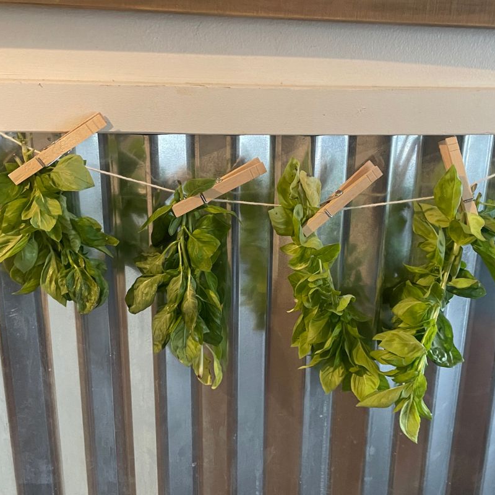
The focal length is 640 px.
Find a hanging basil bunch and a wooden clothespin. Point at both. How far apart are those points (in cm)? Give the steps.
Hanging basil bunch: at (447, 283), depth ≈ 49.4 cm
Wooden clothespin: at (59, 148), depth ≈ 45.5 cm
Gap across the image ≈ 30.4 cm
Depth gap = 49.4 - 45.5 = 3.9 cm
Straight-line distance = √(gap across the image² + depth gap²) = √(30.4² + 3.9²) = 30.6 cm
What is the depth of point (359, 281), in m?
0.532
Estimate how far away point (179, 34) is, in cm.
46.6
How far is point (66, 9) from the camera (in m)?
0.451
